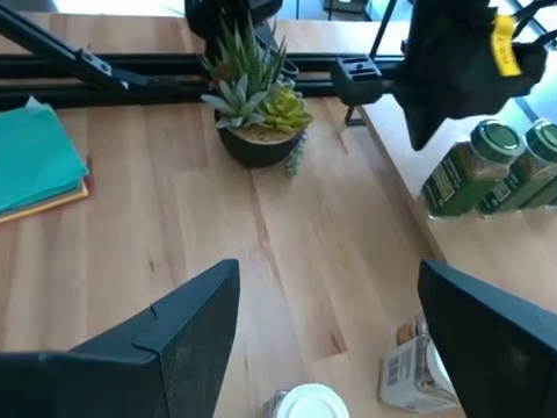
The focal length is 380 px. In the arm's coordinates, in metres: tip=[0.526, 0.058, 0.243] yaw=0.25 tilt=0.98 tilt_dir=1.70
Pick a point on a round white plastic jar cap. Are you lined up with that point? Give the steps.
Round white plastic jar cap: at (310, 401)
Where the gripper would land if it went straight down: (254, 402)
Offset right in the image ≈ 0.024 m
Offset up in the image ≈ -0.013 m
Image right, in the arm's axes = (cos(yaw), sin(yaw)) = (cos(0.25), sin(0.25)) = (0.969, 0.247)
Image up, in the arm's axes = (-sin(yaw), cos(yaw)) = (-0.247, 0.969)
Move = offset right × image right + offset up × image up = 0.024 × (0.969, 0.247) + (-0.013) × (-0.247, 0.969) = (0.026, -0.007) m
New position = tip + move = (0.526, 0.058) + (0.026, -0.007) = (0.552, 0.051) m
Length of the move = √(0.026² + (-0.007)²) = 0.027 m
Lined up (within 0.02 m)? 0.027 ≥ 0.02, so no
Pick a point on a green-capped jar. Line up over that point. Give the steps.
Green-capped jar: at (470, 170)
Where the gripper would land if it went straight down: (254, 402)
Offset right in the image ≈ 0.174 m
Offset up in the image ≈ 0.179 m
Image right, in the arm's axes = (cos(yaw), sin(yaw)) = (cos(0.25), sin(0.25)) = (0.969, 0.247)
Image up, in the arm's axes = (-sin(yaw), cos(yaw)) = (-0.247, 0.969)
Move = offset right × image right + offset up × image up = 0.174 × (0.969, 0.247) + 0.179 × (-0.247, 0.969) = (0.124, 0.216) m
New position = tip + move = (0.526, 0.058) + (0.124, 0.216) = (0.650, 0.274) m
Length of the move = √(0.124² + 0.216²) = 0.249 m
Lined up before the move (within 0.02 m)? 0.249 ≥ 0.02, so no
